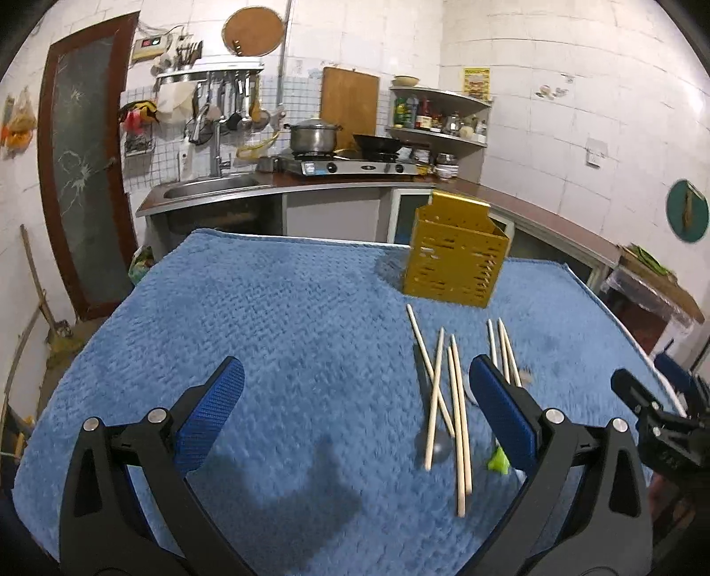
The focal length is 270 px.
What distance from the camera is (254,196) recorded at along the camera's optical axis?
3.598 ft

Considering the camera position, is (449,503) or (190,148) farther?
(190,148)

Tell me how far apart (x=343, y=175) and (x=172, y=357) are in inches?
45.90

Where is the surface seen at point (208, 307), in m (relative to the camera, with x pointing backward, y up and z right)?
(-0.363, -0.036, -0.215)

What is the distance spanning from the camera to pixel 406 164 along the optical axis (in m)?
1.430

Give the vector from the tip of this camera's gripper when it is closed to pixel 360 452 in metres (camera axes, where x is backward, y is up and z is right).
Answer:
(-0.085, -0.120, 0.005)

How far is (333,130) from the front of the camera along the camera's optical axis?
1208 millimetres

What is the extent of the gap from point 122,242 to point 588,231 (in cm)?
276.3

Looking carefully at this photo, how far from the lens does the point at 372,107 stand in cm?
160.9

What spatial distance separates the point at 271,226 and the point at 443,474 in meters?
1.181

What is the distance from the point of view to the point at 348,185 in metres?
1.190

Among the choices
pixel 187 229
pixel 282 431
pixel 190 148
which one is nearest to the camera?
pixel 282 431

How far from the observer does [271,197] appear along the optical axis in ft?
3.670

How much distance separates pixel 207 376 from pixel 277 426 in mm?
103

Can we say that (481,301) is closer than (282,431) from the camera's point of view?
No

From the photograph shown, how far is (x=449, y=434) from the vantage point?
0.764 ft

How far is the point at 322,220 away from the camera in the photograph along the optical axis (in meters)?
1.290

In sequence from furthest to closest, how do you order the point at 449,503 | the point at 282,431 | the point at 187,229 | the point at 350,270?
1. the point at 187,229
2. the point at 350,270
3. the point at 282,431
4. the point at 449,503

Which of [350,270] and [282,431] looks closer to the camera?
[282,431]

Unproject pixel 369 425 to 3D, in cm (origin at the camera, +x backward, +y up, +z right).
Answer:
(-24.3, -13.9, 1.4)

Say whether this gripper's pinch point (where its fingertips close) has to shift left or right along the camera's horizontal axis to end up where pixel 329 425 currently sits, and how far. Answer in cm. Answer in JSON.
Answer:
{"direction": "left", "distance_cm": 2.5}

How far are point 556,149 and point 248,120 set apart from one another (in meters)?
1.823

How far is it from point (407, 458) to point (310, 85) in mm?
1799

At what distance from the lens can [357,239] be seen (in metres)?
1.483

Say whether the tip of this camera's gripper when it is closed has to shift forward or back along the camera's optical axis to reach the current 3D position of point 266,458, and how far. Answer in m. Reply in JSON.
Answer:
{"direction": "forward", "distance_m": 0.068}

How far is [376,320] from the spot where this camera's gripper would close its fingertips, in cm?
25.6

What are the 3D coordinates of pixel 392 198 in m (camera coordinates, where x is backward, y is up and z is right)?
(-1.389, 0.442, 0.195)
